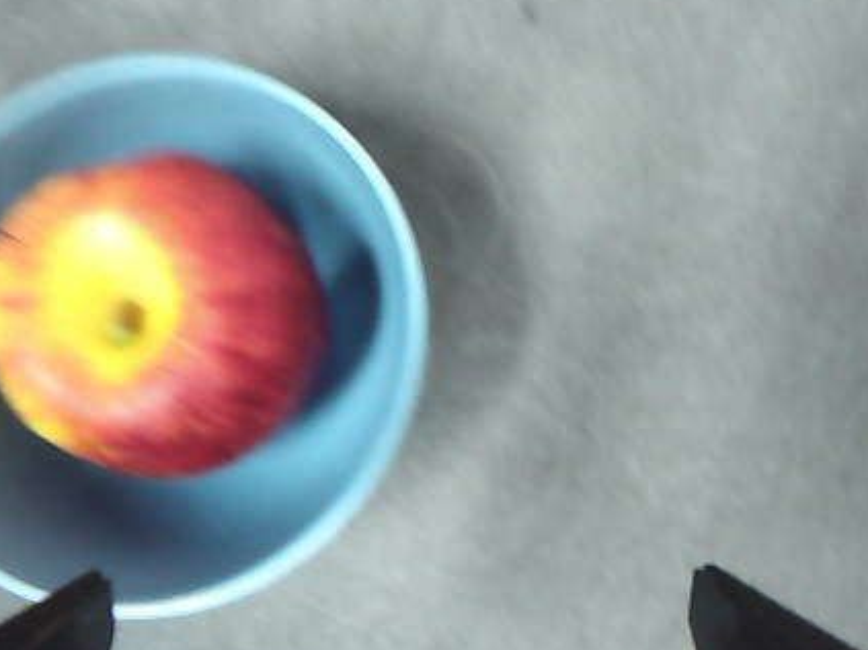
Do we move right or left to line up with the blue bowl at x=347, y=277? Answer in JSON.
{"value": "left"}

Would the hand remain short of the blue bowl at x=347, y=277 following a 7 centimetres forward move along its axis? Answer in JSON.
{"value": true}

